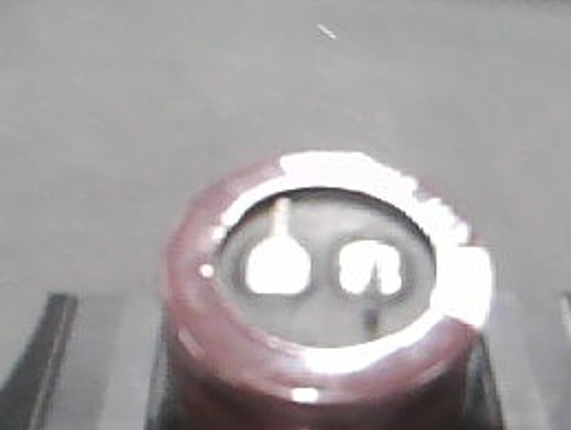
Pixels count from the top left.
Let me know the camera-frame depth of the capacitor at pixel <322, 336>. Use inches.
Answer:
4.0
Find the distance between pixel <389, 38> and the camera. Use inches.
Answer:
31.7
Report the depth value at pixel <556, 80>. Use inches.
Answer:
30.4
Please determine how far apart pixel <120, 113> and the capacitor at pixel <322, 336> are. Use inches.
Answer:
25.5
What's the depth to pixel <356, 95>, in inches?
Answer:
29.7
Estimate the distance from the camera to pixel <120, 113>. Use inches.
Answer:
28.8
